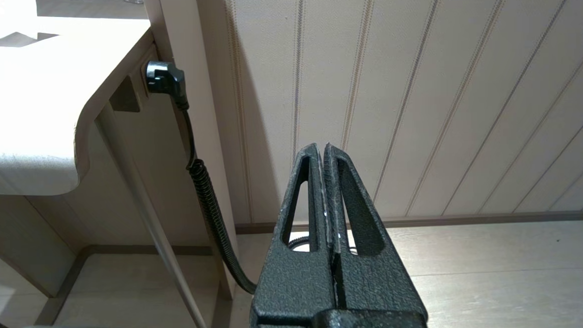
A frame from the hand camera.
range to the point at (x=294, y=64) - 66 centimetres
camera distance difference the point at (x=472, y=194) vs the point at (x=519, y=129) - 21 centimetres
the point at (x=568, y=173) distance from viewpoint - 97 centimetres
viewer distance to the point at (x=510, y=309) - 93 centimetres
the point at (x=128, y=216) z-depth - 96 centimetres
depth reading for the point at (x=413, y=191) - 101 centimetres
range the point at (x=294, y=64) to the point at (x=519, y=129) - 62 centimetres
